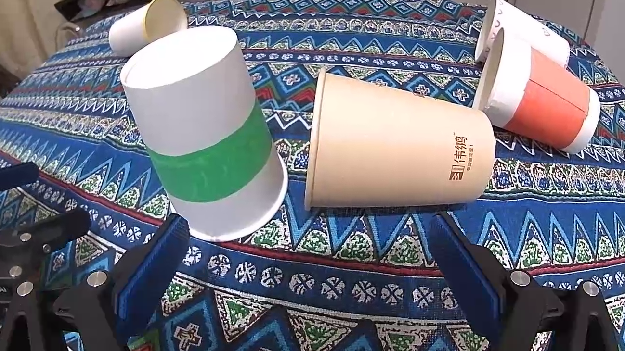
Could you tell me the width of the brown paper cup at (384,146)? Write numbers in words.
five centimetres
Could you tell me how far apart the orange-white cup at (528,96) and the brown paper cup at (384,146) really are? Write numbers in words.
eleven centimetres
